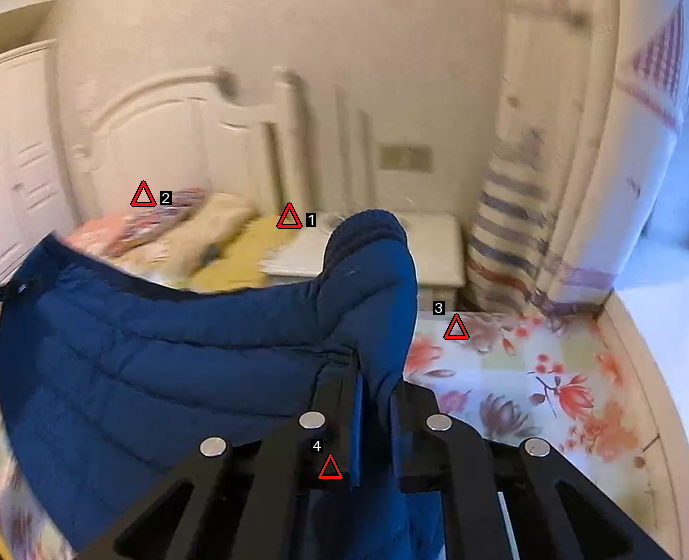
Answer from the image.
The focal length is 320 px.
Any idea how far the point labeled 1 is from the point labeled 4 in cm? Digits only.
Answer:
116.6
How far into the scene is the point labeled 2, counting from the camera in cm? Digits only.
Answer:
131.9
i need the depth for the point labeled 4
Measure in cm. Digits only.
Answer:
6.2
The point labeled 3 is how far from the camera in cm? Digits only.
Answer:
40.2
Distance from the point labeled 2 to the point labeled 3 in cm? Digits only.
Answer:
156.5
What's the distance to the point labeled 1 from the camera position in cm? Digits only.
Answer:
117.3
